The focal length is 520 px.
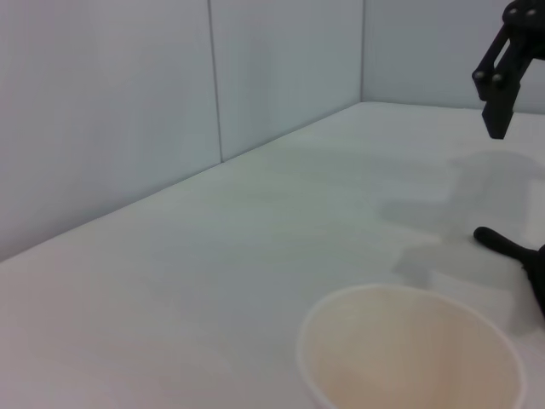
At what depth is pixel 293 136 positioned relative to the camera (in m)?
0.68

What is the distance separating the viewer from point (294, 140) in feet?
2.17

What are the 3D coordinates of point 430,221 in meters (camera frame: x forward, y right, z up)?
(0.430, 0.135, -0.012)

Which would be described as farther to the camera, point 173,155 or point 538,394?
point 173,155

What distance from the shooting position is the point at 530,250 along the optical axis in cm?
35.9

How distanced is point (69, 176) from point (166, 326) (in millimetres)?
192

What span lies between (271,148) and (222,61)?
0.401 ft

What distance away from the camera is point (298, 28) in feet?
2.19

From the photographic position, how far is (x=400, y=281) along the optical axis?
1.127 feet

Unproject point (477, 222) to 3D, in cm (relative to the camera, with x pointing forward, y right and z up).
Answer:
(42.5, 17.1, -1.3)

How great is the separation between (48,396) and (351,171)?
0.37 meters

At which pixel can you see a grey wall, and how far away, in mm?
(128, 102), 467 mm

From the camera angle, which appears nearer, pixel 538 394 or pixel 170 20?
pixel 538 394

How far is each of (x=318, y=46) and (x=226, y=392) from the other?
0.56 metres

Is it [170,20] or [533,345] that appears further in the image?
[170,20]

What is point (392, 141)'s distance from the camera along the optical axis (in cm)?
64.6

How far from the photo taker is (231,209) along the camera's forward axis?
1.514ft

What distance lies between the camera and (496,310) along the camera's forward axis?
0.31 meters
